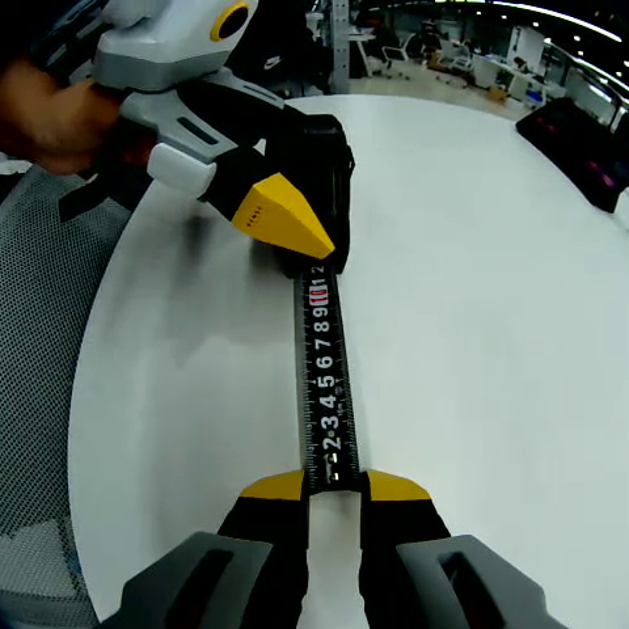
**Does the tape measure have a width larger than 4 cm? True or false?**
false

